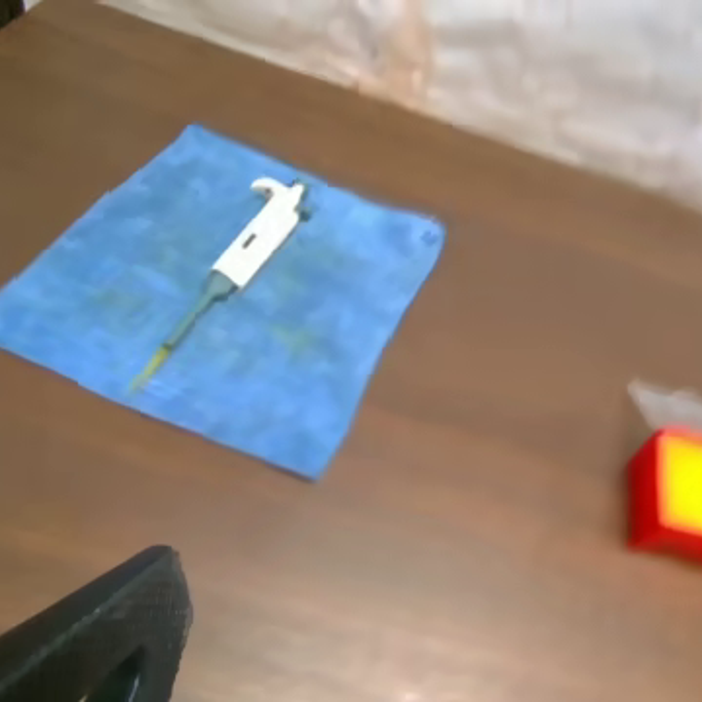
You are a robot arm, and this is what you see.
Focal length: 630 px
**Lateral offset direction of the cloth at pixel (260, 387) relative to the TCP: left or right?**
left

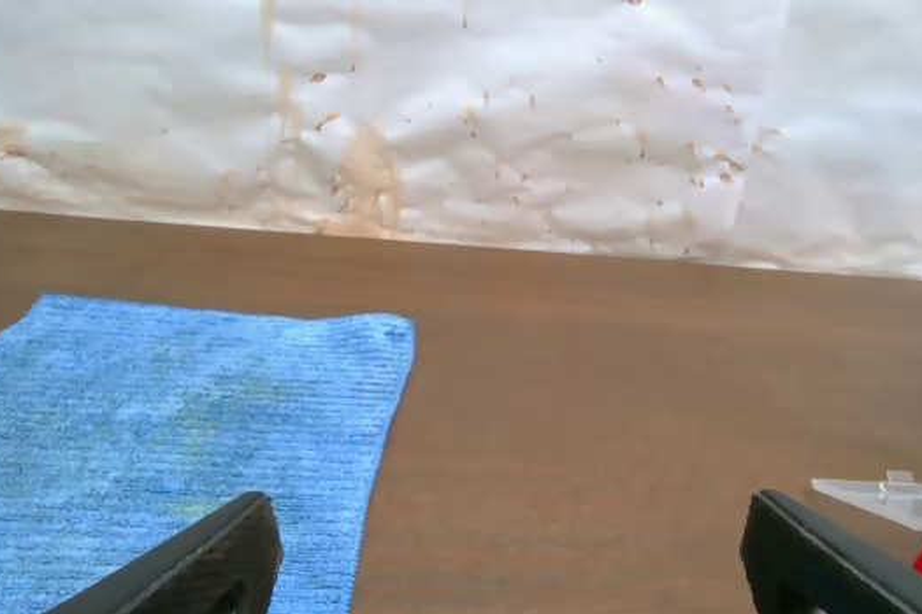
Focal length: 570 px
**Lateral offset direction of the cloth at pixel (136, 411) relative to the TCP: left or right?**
left

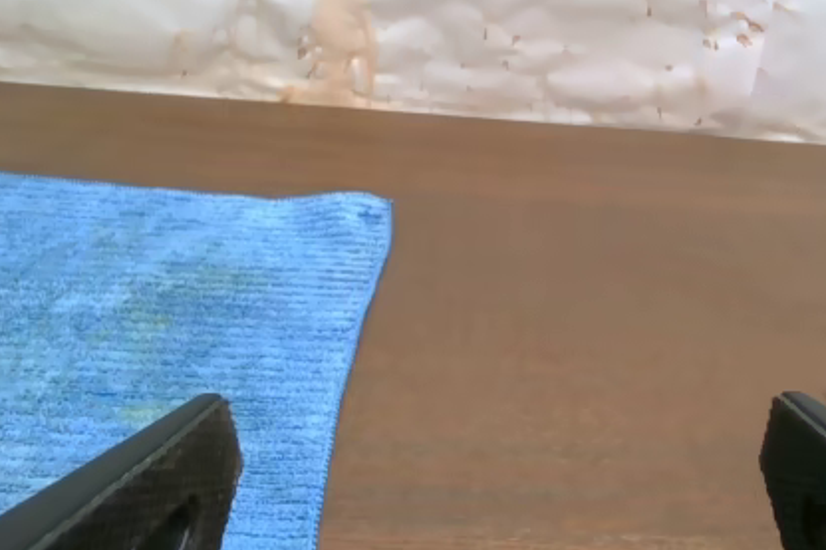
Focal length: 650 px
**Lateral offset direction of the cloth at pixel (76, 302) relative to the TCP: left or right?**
left

